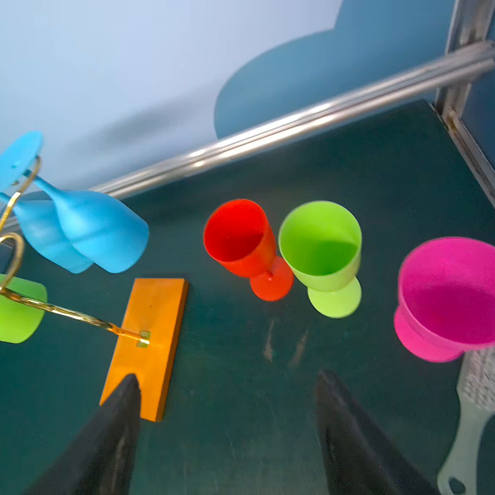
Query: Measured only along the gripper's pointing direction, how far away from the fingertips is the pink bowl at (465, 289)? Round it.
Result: 0.14 metres
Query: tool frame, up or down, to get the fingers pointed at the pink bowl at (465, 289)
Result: down
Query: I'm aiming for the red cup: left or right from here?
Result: right
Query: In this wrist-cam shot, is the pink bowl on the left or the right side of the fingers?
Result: right
